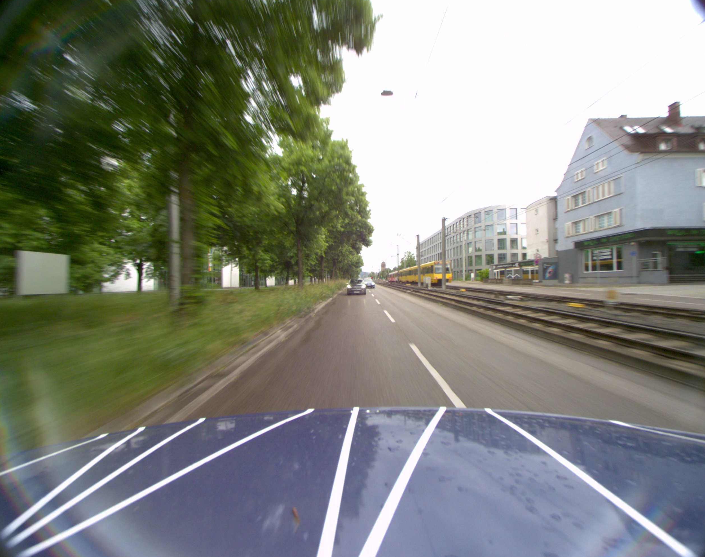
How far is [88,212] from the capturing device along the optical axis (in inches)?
327

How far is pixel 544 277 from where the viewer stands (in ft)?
92.3

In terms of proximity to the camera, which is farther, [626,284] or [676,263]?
[676,263]

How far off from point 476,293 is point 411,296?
5.78 meters

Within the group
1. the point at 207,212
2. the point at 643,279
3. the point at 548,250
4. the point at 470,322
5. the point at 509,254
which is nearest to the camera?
the point at 207,212

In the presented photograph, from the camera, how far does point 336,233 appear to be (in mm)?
24667

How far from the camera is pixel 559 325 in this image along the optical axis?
7.80 meters

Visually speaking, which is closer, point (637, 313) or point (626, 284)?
point (637, 313)

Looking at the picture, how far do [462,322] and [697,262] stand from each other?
3290 cm

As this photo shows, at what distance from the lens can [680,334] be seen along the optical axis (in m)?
6.21

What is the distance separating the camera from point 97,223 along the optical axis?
8.19 metres

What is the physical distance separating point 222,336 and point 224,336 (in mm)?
594

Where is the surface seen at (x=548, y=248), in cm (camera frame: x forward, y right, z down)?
(3750, 2915, -446)

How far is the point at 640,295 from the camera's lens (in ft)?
56.2

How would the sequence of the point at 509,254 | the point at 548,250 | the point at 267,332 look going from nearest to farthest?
1. the point at 267,332
2. the point at 548,250
3. the point at 509,254

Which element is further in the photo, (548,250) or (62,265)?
(548,250)

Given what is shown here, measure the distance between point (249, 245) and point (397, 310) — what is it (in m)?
11.6

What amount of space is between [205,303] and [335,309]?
338 inches

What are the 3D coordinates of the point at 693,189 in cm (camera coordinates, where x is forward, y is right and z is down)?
(2225, 3026, -791)

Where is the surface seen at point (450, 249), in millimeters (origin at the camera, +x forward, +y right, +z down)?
(79455, 30765, -8953)

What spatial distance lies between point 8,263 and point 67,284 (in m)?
2.94

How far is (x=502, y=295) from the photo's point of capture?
18055 millimetres

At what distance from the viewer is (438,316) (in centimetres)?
1031
